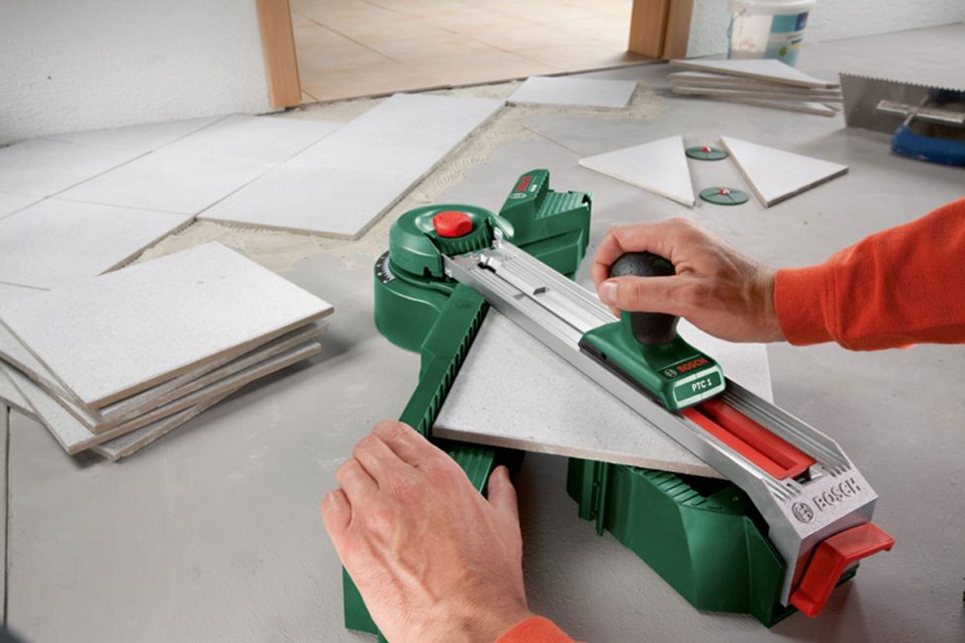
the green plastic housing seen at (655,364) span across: 0.048 metres.
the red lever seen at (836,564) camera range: 0.720 metres.
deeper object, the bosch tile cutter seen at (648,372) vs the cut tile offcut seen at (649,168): The cut tile offcut.
